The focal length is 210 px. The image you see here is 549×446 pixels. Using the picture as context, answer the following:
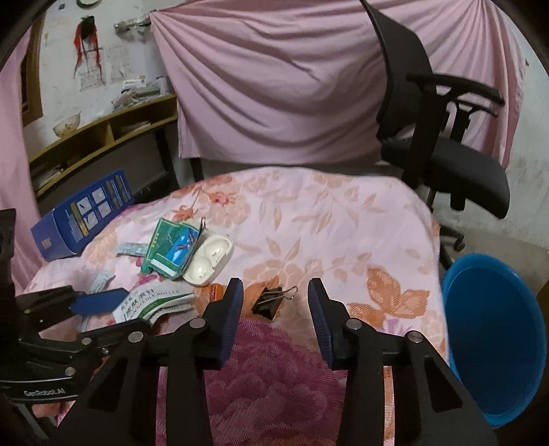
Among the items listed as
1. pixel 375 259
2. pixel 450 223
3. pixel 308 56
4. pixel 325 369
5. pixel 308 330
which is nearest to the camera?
pixel 325 369

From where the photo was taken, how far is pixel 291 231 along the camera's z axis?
220 millimetres

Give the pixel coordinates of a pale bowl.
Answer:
(67, 125)

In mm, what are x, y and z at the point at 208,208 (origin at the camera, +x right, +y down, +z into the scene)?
(-83, -26, 265)

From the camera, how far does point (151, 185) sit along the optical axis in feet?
4.144

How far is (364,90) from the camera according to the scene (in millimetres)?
682

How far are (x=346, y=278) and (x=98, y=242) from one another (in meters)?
0.321

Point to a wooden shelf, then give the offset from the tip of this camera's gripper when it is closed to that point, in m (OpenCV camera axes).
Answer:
[102,134], offset (-0.770, -0.466, 0.520)

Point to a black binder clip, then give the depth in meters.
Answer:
[269,302], 0.146 meters

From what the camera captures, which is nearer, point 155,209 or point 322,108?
point 155,209

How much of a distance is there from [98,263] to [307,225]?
0.864 ft

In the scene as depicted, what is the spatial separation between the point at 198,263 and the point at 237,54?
1.024m

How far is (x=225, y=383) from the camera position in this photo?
0.329 feet

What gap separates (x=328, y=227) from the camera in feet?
0.688

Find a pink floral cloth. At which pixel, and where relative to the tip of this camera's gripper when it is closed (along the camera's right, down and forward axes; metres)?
[326, 219], offset (0.056, -0.046, 0.089)

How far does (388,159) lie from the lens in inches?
19.87

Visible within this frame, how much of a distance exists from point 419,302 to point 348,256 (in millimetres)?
76

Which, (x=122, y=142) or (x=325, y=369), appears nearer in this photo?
(x=325, y=369)

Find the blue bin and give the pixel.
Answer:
(494,339)

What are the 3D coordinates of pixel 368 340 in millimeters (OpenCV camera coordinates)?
(35, 41, 64)

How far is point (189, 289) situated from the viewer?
0.534ft

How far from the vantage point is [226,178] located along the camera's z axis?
1.002 feet
